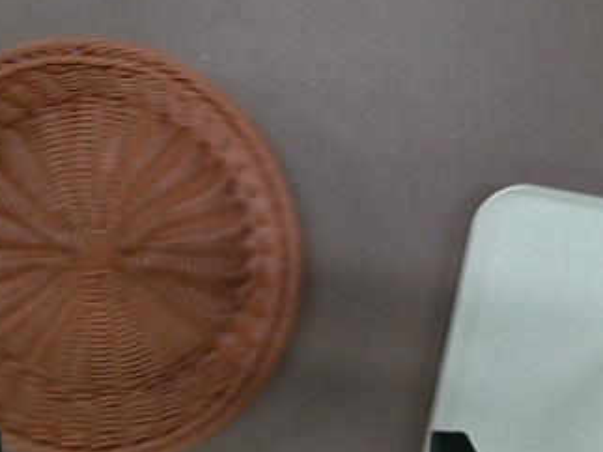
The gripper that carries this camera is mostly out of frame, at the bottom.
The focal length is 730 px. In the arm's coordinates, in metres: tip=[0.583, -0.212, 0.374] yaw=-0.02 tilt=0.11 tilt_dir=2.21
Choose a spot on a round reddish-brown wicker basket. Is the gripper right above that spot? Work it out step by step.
Round reddish-brown wicker basket: pixel (84, 245)
Where the gripper would land: (287, 249)
Gap right in the image ≈ -0.151 m
Gap up in the image ≈ -0.004 m
Image right, in the arm's axes = (cos(yaw), sin(yaw)) = (cos(-0.02), sin(-0.02)) = (1.000, -0.020)
Image up, in the arm's axes = (-sin(yaw), cos(yaw)) = (0.020, 1.000)
Move = gap right * image right + gap up * image up = -0.151 * (1.000, -0.020) + (-0.004) * (0.020, 1.000) = (-0.151, -0.001) m
Target = tip + move = (0.583, -0.212) + (-0.151, -0.001) = (0.432, -0.213) m
Distance to move = sqrt((-0.151)^2 + (-0.001)^2) = 0.151 m
Lined up (within 0.02 m)? 0.151 >= 0.02, so no
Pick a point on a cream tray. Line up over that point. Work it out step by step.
Cream tray: pixel (570, 310)
Where the gripper would land: (287, 249)
Gap right in the image ≈ 0.201 m
Gap up in the image ≈ -0.054 m
Image right, in the arm's axes = (cos(yaw), sin(yaw)) = (cos(-0.02), sin(-0.02)) = (1.000, -0.020)
Image up, in the arm's axes = (-sin(yaw), cos(yaw)) = (0.020, 1.000)
Move = gap right * image right + gap up * image up = 0.201 * (1.000, -0.020) + (-0.054) * (0.020, 1.000) = (0.200, -0.058) m
Target = tip + move = (0.583, -0.212) + (0.200, -0.058) = (0.783, -0.270) m
Distance to move = sqrt(0.200^2 + (-0.058)^2) = 0.208 m
Lined up already (within 0.02 m)? 0.208 >= 0.02, so no
